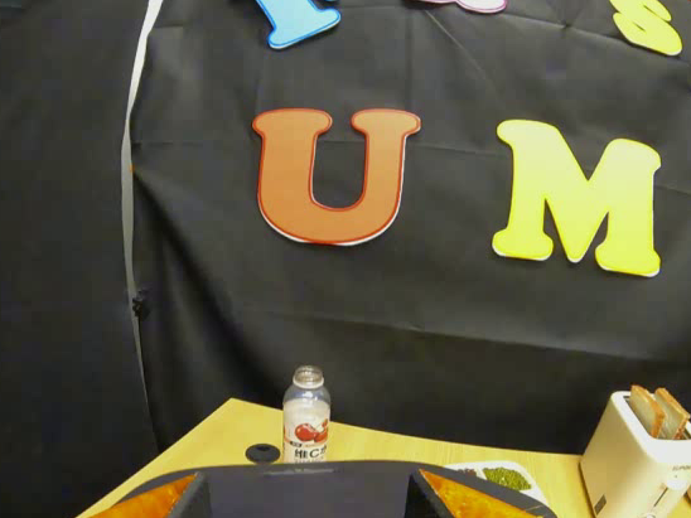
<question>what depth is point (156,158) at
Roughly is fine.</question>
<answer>758mm</answer>
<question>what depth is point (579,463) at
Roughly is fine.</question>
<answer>523mm</answer>
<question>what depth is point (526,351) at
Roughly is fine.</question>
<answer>675mm</answer>
